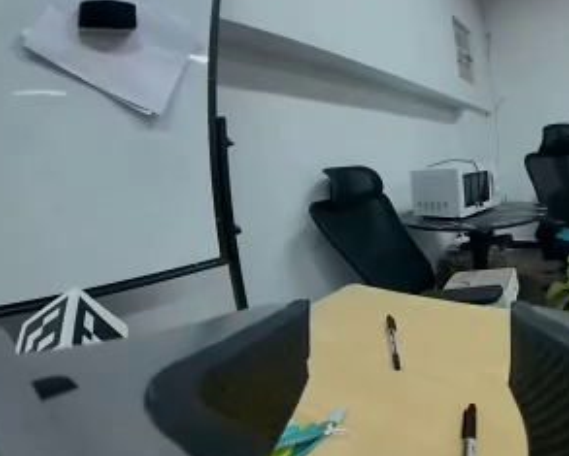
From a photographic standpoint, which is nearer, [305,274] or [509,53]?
[305,274]

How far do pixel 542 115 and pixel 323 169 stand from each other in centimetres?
237.1

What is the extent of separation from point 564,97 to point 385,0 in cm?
202.3

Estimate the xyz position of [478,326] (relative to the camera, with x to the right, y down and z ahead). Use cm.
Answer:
(28.9, 17.5, 39.8)

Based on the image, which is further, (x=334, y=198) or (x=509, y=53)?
(x=509, y=53)

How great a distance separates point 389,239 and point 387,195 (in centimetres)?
39.5

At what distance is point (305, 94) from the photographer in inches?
45.25

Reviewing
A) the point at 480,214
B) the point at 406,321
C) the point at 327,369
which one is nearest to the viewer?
the point at 327,369

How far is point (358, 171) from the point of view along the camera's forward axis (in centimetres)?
122.0

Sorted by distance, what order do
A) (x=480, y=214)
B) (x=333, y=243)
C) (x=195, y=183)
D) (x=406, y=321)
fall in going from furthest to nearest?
(x=480, y=214)
(x=333, y=243)
(x=195, y=183)
(x=406, y=321)

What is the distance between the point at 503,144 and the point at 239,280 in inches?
108.82

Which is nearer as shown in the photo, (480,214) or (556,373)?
(556,373)

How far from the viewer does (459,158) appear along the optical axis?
2.013 metres

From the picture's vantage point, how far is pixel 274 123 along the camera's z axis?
1091mm

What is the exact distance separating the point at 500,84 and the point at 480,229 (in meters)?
2.191

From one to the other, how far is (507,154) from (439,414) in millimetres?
2868

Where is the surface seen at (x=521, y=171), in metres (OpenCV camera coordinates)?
(2.195, -0.458, 2.115)

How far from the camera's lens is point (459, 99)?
5.597 feet

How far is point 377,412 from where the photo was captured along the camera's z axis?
317 millimetres

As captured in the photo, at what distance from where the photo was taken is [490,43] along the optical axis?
203.7cm

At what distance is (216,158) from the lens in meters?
0.680

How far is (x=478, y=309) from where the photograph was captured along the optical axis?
0.441 metres

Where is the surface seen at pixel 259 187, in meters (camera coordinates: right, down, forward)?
(-0.091, -0.142, 1.085)
